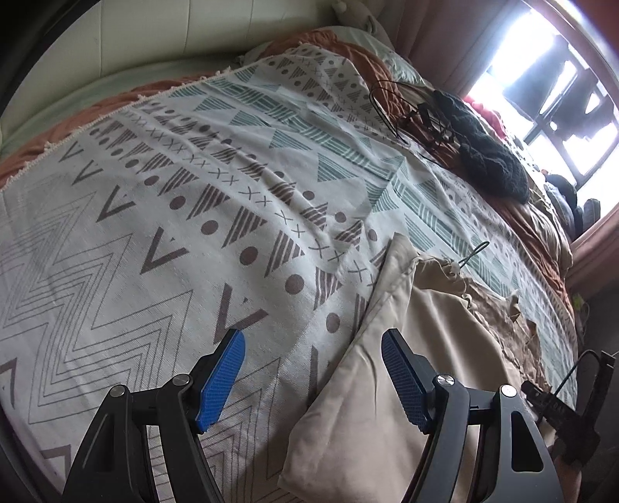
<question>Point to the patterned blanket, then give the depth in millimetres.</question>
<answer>(163, 217), 176 mm</answer>
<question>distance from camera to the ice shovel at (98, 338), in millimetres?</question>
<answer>I'd need a view that shows the ice shovel, and this one doesn't.</answer>
